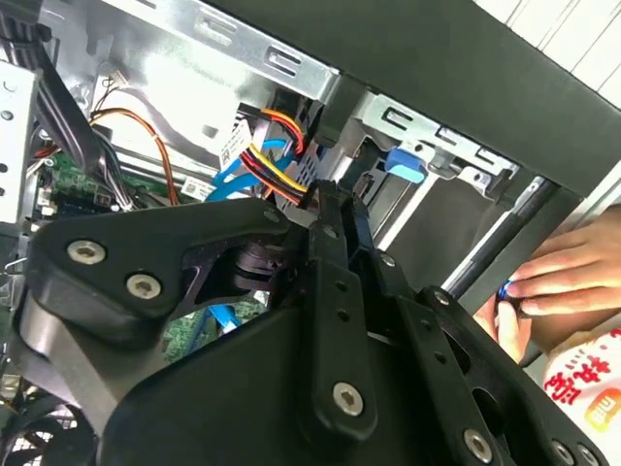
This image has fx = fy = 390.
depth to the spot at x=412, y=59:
5.0 in
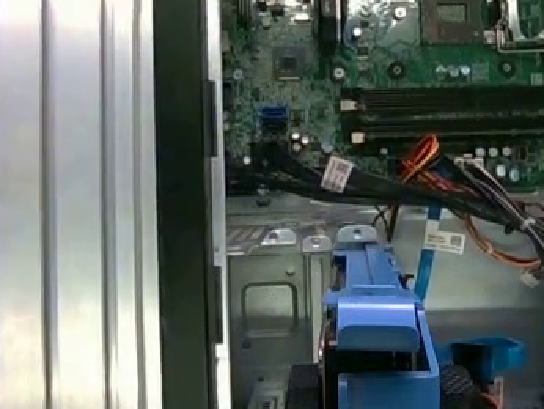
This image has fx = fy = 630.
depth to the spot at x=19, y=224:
17.2 in
